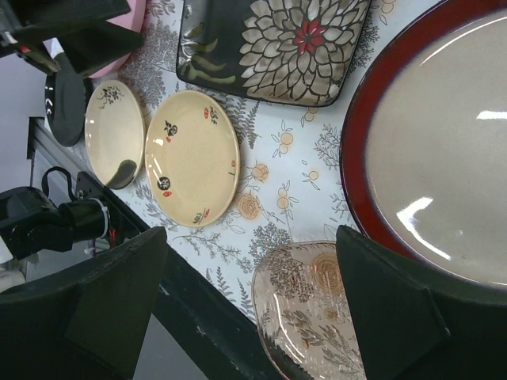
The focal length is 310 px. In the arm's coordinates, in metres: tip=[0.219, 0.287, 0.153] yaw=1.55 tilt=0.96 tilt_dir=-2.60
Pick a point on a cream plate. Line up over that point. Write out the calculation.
Cream plate: at (192, 150)
Spot straight below the gripper: (342, 206)
Error right in the picture ≈ -0.186 m
Error up in the picture ≈ 0.047 m
Picture right, in the arm's axes = (cos(yaw), sin(yaw)) = (cos(1.55), sin(1.55)) = (0.021, 1.000)
Picture up, in the arm's axes = (-sin(yaw), cos(yaw)) = (-1.000, 0.021)
Move = error right × picture right + error up × picture up = -0.186 × (0.021, 1.000) + 0.047 × (-1.000, 0.021) = (-0.051, -0.185) m
Target = tip + move = (0.219, 0.287) + (-0.051, -0.185) = (0.168, 0.102) m
Distance to move = √((-0.051)² + (-0.185)²) = 0.192 m
Lined up to begin with (within 0.02 m)? 0.192 ≥ 0.02, so no
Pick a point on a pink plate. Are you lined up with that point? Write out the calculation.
Pink plate: at (131, 20)
Spot straight below the gripper: (342, 206)
Error right in the picture ≈ -0.262 m
Error up in the picture ≈ 0.203 m
Picture right, in the arm's axes = (cos(yaw), sin(yaw)) = (cos(1.55), sin(1.55)) = (0.021, 1.000)
Picture up, in the arm's axes = (-sin(yaw), cos(yaw)) = (-1.000, 0.021)
Move = error right × picture right + error up × picture up = -0.262 × (0.021, 1.000) + 0.203 × (-1.000, 0.021) = (-0.209, -0.258) m
Target = tip + move = (0.219, 0.287) + (-0.209, -0.258) = (0.010, 0.029) m
Distance to move = √((-0.209)² + (-0.258)²) = 0.332 m
Lined up (within 0.02 m)? 0.332 ≥ 0.02, so no
